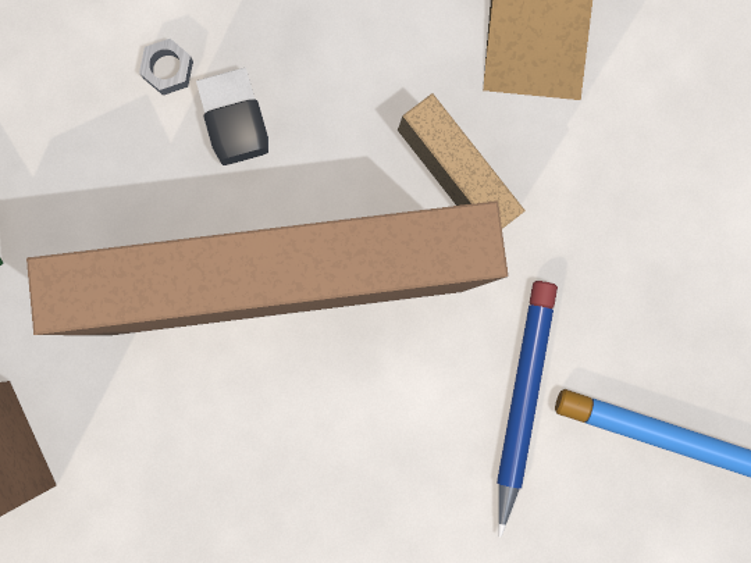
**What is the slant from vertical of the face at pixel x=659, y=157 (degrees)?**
~90°

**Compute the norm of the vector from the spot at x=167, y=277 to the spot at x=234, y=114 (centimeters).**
~12.1cm

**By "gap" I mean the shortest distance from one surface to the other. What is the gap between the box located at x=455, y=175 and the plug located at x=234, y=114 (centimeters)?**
~5.4cm

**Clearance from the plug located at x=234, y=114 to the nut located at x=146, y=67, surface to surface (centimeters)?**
~0.5cm

